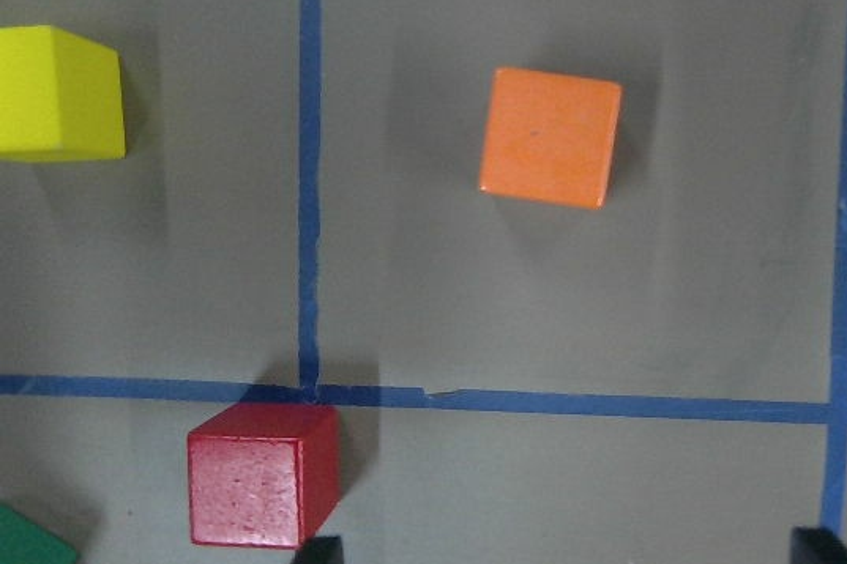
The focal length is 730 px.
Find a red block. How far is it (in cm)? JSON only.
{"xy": [264, 459], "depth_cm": 30.0}
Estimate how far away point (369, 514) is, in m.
0.350
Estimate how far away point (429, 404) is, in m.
0.344
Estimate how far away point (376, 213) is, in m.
0.337
